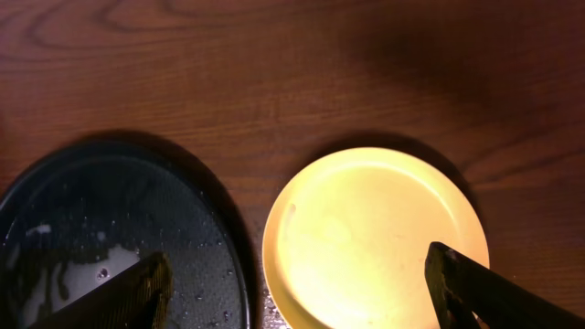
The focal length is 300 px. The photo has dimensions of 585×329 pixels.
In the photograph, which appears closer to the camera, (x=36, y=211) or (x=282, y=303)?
(x=282, y=303)

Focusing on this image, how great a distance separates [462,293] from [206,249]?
27.2 centimetres

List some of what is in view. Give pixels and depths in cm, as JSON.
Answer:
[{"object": "plates", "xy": [375, 238], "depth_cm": 27.5}]

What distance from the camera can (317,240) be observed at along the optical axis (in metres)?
0.286

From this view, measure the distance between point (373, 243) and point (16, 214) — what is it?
0.422 meters

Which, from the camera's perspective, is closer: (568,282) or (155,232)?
(568,282)

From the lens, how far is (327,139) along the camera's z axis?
295 mm

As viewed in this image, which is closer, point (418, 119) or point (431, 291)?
point (431, 291)

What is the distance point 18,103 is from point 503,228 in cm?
57.6

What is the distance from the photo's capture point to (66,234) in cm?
35.1

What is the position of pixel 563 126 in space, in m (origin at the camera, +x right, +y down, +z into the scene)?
(0.234, -0.031, 0.251)

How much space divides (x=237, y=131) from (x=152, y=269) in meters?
0.242

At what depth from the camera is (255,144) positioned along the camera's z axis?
311 mm

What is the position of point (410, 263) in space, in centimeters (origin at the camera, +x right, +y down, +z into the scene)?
(10.9, 9.0, 26.6)

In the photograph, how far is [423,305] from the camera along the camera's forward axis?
262 millimetres

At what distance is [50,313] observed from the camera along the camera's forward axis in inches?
13.66

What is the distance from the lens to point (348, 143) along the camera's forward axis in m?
0.290

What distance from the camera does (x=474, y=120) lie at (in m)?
0.266
